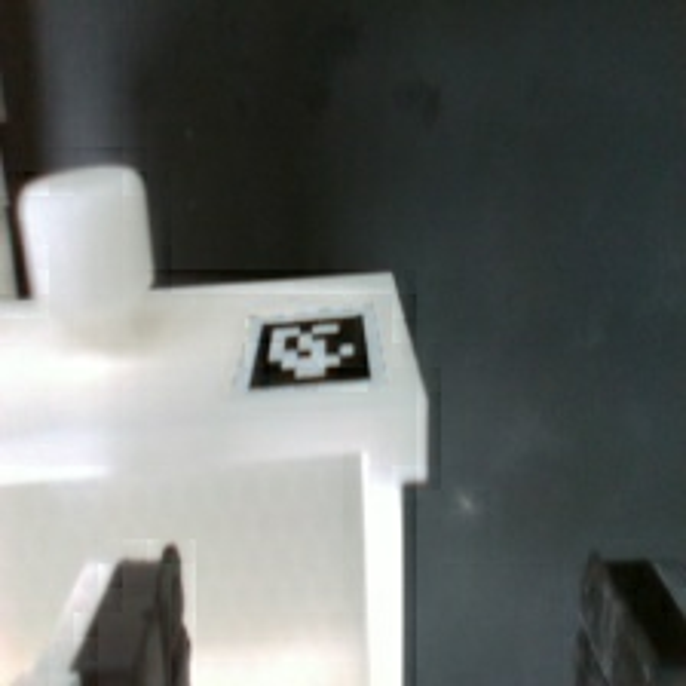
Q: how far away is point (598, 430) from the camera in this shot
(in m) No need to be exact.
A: 0.18 m
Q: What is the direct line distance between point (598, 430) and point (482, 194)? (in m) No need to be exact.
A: 0.07 m
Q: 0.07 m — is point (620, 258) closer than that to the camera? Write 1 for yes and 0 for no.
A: 0
